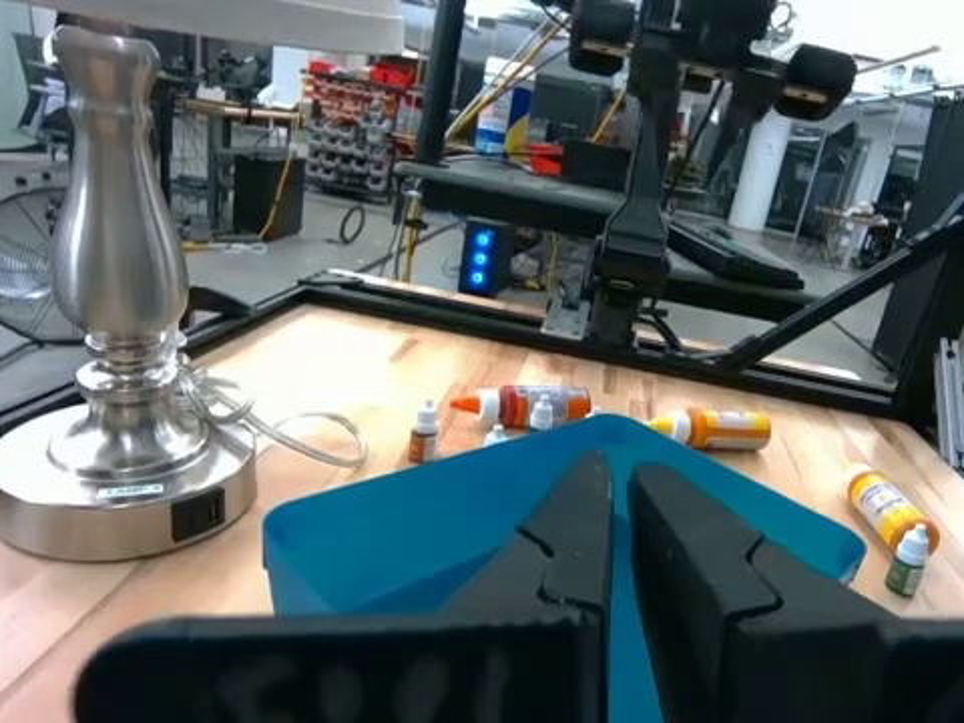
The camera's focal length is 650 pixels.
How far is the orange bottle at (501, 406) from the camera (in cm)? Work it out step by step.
True size: about 13.1 cm
Opposite edges: (452, 406), (591, 406)
Size in pixels = 591 - 452 = 139 px
Depth = focal length * true size / size in pixels = 650 * 13.1 / 139 = 61.3 cm
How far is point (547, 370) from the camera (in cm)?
78.3
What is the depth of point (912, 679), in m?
0.037
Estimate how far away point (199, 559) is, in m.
0.380
